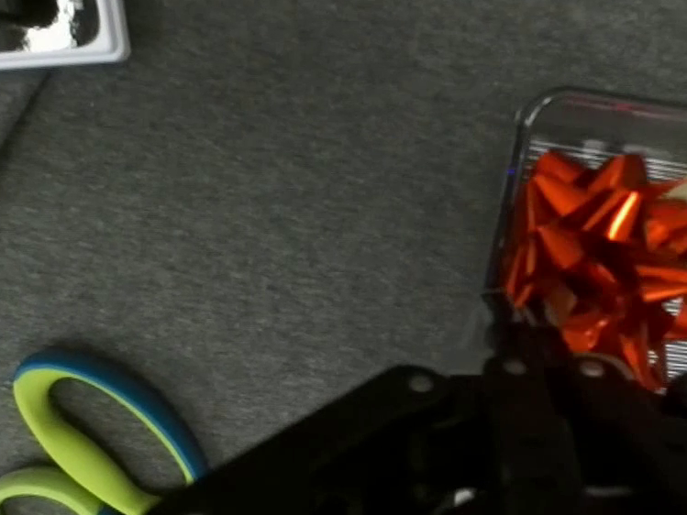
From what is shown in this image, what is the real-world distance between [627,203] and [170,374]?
15.9cm

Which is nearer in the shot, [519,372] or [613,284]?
[519,372]

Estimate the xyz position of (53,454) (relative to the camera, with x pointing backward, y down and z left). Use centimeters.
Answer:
(-23.1, 6.6, 9.6)

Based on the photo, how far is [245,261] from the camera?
226 millimetres

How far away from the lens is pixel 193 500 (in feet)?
0.30

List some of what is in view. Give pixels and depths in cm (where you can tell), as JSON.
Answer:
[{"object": "clear case", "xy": [653, 127]}, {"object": "red bow", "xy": [614, 251], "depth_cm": 16.3}]

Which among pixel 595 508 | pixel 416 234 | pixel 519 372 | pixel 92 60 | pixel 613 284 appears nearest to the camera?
pixel 595 508

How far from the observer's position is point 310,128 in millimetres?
215

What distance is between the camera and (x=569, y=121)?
207 millimetres

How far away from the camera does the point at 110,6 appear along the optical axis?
193mm

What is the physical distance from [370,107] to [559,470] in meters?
0.15

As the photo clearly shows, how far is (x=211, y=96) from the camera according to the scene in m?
0.21

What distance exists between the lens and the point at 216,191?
220 mm

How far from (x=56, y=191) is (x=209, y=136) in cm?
5.2

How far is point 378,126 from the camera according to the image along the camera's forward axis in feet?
0.70

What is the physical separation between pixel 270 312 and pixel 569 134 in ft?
0.38

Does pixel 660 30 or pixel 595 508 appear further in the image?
pixel 660 30

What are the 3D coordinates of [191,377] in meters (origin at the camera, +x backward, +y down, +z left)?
(-0.237, 0.042, 0.052)
